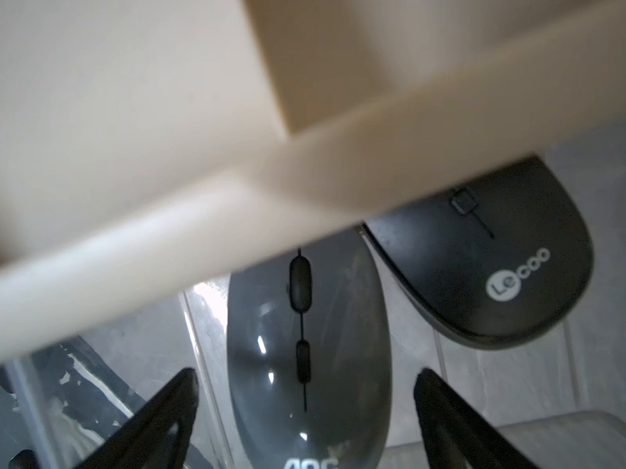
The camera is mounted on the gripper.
In which direction and by how much should the end effector translate sideways to align with the matte black logo-marked mouse at (491, 264)?
=> 5.7 centimeters right
Approach-axis distance from fingertips to the matte black logo-marked mouse at (491, 264), please.
=> 0.7 centimeters
